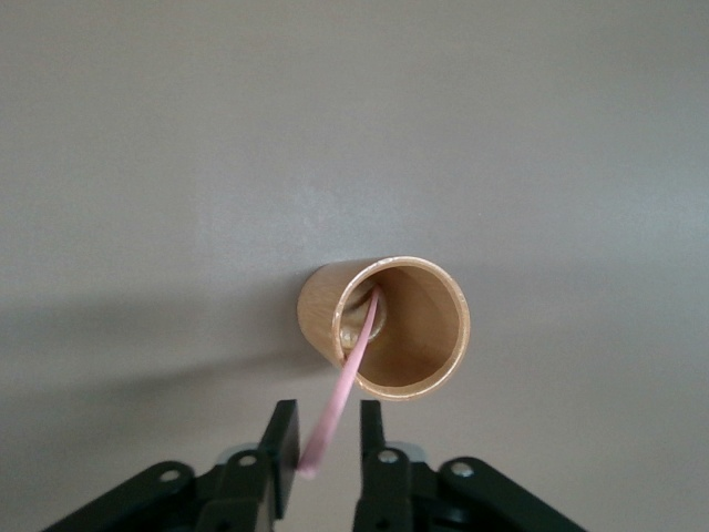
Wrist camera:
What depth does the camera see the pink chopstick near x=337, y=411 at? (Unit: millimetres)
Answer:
162 millimetres or so.
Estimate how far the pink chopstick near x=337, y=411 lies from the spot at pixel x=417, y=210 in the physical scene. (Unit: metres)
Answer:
The distance is about 0.240 metres.
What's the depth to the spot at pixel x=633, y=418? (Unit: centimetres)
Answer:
Approximately 43.9 centimetres.
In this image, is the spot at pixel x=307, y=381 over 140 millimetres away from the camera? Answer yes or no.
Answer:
Yes
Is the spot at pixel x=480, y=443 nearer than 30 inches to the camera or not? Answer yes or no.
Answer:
Yes
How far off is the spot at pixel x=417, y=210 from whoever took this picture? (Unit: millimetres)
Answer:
Close to 370 millimetres.
